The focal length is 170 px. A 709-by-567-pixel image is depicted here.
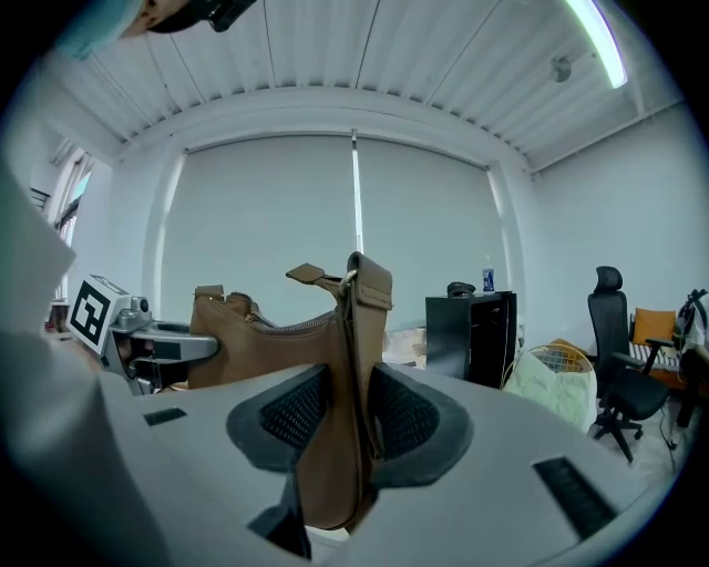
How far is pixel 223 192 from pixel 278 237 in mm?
703

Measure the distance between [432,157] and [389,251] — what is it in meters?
1.334

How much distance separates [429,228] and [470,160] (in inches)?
55.07

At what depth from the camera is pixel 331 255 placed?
1.254 metres

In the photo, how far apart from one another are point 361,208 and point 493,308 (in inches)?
47.56

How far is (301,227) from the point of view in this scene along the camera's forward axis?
1.233 m

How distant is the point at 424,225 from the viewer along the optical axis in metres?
1.431

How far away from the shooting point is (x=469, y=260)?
4.928ft

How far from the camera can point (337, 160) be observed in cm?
134.3

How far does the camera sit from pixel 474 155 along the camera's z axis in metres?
1.596

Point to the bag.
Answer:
(260, 347)

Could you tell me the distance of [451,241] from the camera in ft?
4.843

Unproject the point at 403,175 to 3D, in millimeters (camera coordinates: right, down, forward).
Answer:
(496, -996, 1451)

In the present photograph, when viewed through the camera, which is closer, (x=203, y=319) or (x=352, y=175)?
(x=203, y=319)

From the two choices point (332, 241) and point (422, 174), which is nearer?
point (332, 241)

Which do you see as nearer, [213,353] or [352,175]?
[213,353]

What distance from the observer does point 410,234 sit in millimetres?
1390

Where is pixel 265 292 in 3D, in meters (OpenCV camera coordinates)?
(-0.641, 0.113, 1.142)
